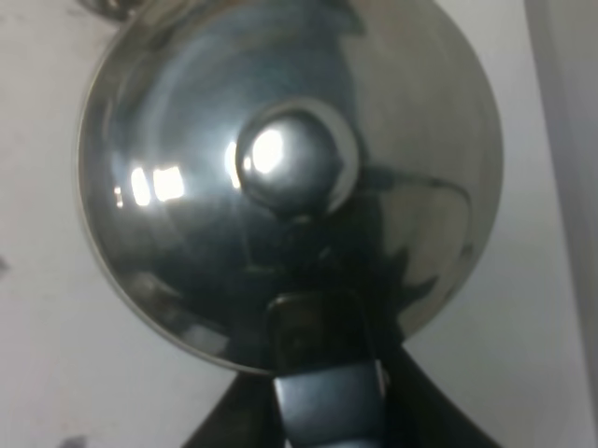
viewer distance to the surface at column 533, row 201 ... 316mm
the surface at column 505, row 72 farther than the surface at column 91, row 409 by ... 72mm
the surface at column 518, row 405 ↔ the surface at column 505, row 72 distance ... 180mm
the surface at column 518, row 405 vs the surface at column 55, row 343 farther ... The surface at column 518, row 405
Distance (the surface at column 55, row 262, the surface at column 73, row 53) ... 86mm
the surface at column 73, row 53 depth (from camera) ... 237mm
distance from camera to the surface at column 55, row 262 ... 234mm
